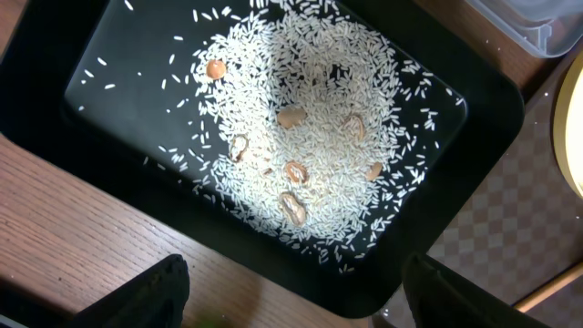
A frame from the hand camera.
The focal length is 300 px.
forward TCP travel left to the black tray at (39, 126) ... 10.1 centimetres
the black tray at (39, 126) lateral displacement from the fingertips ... left: 15.6 centimetres
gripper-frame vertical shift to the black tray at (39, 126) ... up: 1.4 centimetres
